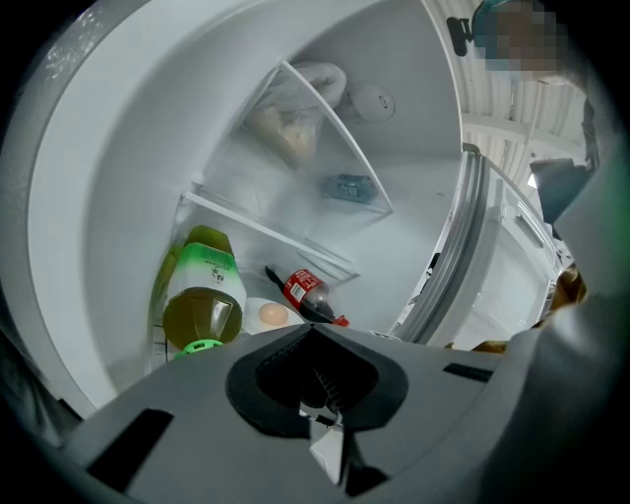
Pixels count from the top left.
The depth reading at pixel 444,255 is 27.2 centimeters.
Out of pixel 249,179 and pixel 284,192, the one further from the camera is pixel 284,192.
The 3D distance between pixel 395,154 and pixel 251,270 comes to 61.0 centimeters.
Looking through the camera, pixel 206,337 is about 9.9 centimeters away.
